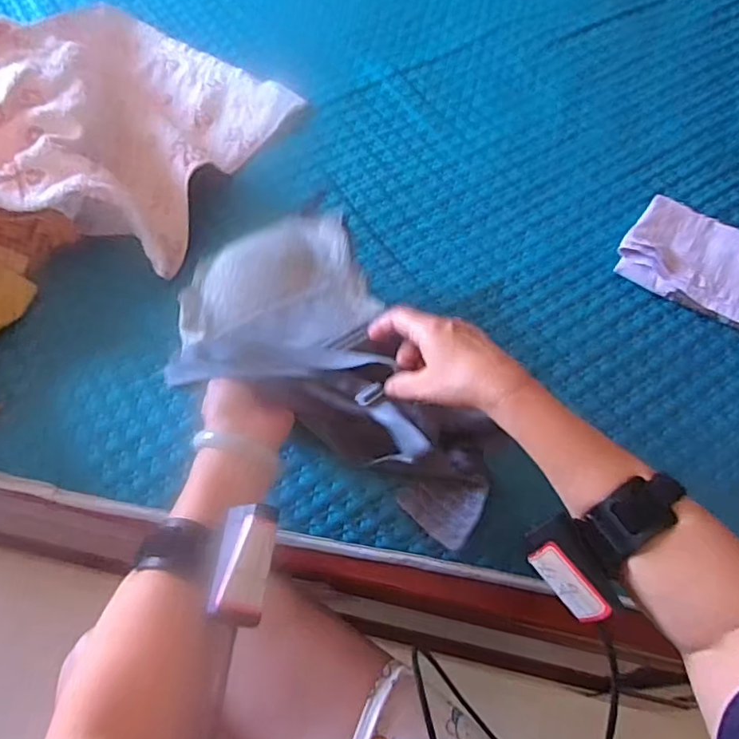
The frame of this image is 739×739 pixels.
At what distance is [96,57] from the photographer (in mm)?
842

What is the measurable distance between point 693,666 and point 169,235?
0.618 metres

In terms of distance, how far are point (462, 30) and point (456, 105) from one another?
149 mm

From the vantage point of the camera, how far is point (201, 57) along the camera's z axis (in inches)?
32.68

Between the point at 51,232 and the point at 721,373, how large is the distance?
668 mm

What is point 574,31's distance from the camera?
0.848 metres

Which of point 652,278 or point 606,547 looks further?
point 652,278

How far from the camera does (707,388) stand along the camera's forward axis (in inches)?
21.60

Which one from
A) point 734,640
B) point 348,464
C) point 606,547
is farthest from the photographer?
point 348,464

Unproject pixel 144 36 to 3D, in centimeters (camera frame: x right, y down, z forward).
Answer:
(-28.6, -42.3, 85.0)

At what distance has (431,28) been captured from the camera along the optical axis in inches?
33.90

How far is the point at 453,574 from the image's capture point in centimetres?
49.9

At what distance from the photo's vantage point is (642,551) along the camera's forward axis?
0.345 meters

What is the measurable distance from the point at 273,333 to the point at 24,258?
30.1cm

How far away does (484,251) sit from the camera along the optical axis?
0.647 m

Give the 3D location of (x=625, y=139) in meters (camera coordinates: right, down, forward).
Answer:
(0.313, -0.271, 0.736)

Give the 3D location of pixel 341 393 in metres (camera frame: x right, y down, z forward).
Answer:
(-0.021, 0.025, 0.504)

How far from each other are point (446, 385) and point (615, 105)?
0.553 m

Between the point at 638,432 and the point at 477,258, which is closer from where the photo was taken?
the point at 638,432

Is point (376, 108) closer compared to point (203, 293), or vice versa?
point (203, 293)

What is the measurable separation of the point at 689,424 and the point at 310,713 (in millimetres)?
436

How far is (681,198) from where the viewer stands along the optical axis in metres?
0.684

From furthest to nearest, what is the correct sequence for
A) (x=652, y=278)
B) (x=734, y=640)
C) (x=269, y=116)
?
(x=269, y=116) > (x=652, y=278) > (x=734, y=640)
